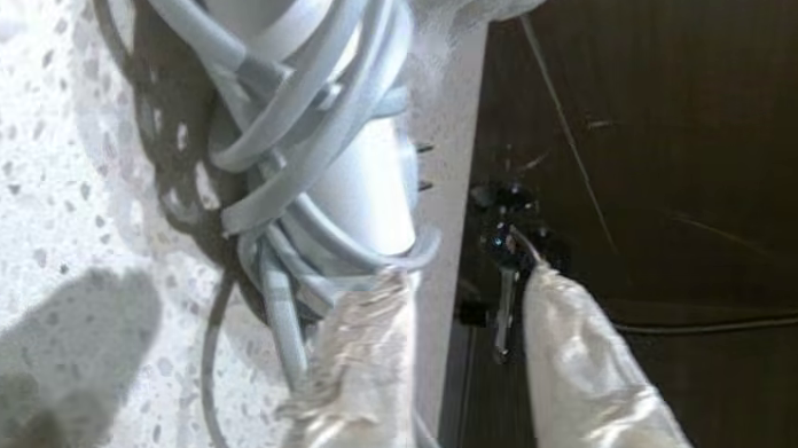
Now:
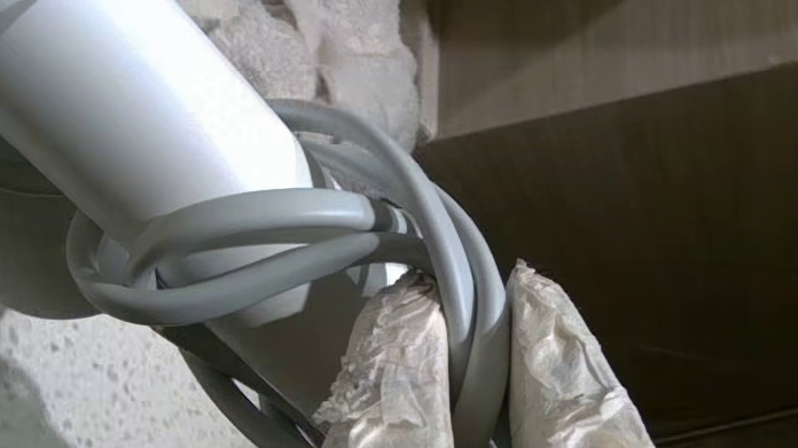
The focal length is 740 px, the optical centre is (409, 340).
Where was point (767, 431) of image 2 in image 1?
[787, 324]
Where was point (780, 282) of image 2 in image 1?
out of view
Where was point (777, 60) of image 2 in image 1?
out of view
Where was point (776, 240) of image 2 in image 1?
out of view
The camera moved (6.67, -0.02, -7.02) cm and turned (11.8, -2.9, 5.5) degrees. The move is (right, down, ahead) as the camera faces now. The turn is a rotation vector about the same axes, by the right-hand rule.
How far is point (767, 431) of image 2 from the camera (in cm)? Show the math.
Match in image 1: (787, 324)
Lens distortion: small
Corrected for the turn = (787, 324) rotated by (-11.8, 2.9, -5.5) degrees = (845, 440)
Disparity in x = 845 - 767 = 78 px
Pixels from centre = 845 - 409 = 436 px
Depth = (focal length * move right - pixels from centre * move ahead) / disparity = (740 * 6.67 - 436 * (-7.02)) / 78 = (4935.8 - (-3060.72)) / 78 = 7996.52 / 78 = 102.5 cm
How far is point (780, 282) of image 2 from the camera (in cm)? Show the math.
Match in image 1: out of view, so can't triangulate
Estimated depth: about 62.4 cm
